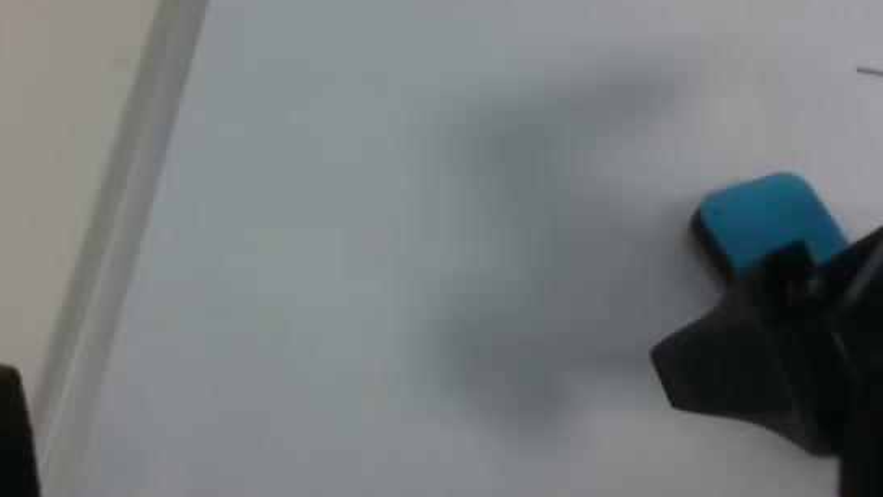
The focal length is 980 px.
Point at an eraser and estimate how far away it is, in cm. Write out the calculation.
Location: (768, 224)
Edge pixels: (700, 245), (826, 210)
Apparent size = sqrt((826 - 700)^2 + (245 - 210)^2) = 131 px
Physical size: about 4.6 cm
Depth = focal length * physical size / apparent size = 980 * 4.6 / 131 = 34.4 cm
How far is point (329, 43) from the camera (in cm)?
43.4
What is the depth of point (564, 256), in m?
0.376
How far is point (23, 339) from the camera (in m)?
0.344
